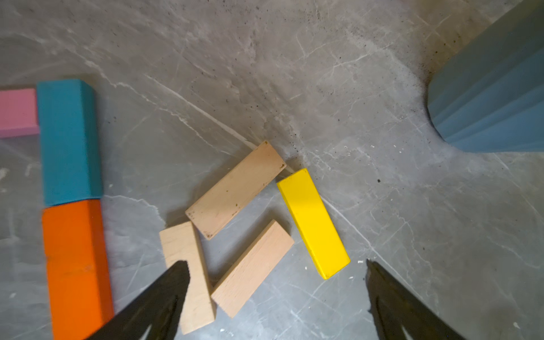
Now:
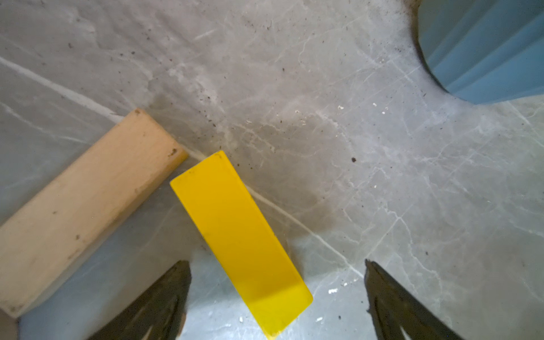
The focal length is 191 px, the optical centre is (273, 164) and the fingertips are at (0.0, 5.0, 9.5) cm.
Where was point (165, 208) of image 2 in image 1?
[269, 196]
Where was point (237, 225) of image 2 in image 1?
[312, 211]
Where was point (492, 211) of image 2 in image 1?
[474, 228]
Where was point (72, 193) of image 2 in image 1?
[235, 182]
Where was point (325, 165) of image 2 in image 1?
[360, 182]
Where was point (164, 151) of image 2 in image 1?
[278, 165]
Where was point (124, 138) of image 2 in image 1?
[259, 156]
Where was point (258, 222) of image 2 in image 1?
[322, 211]
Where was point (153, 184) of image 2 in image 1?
[269, 182]
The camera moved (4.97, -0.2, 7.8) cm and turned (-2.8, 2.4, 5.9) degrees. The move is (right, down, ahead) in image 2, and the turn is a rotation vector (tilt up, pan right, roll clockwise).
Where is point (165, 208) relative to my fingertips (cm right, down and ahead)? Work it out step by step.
In image 1: (269, 196)
Lens distortion: small
Corrected for the turn = (269, 196) rotated by (2.8, -2.4, -5.9) degrees = (264, 187)
Shift in x = 264 - 165 = 99 px
Pixels from centre = 264 - 273 = -9 px
Depth = (focal length · move right - pixels from centre · move ahead) / shift = (191 · 4.97 - (-9) · 7.8) / 99 = (949.27 - (-70.2)) / 99 = 1019.47 / 99 = 10.3 cm
Right of the camera ≈ -5.9 cm
Down from the camera ≈ 2.2 cm
From the fingertips = (right, down, depth) - fingertips = (-5.9, 2.2, 10.3) - (0.0, 5.0, 9.5) = (-5.9, -2.8, 0.8) cm
If I closed now, would that point be between the fingertips? no
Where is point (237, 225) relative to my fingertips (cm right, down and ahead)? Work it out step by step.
In image 1: (312, 211)
Lens distortion: small
Corrected for the turn = (312, 211) rotated by (2.8, -2.4, -5.9) degrees = (307, 197)
Shift in x = 307 - 237 = 70 px
Pixels from centre = 307 - 273 = 34 px
Depth = (focal length · move right - pixels from centre · move ahead) / shift = (191 · 4.97 - 34 · 7.8) / 70 = (949.27 - 265.2) / 70 = 684.07 / 70 = 9.8 cm
Right of the camera ≈ -1.9 cm
Down from the camera ≈ 2.9 cm
From the fingertips = (right, down, depth) - fingertips = (-1.9, 2.9, 9.8) - (0.0, 5.0, 9.5) = (-1.9, -2.1, 0.3) cm
If I closed now, would that point be between the fingertips? maybe
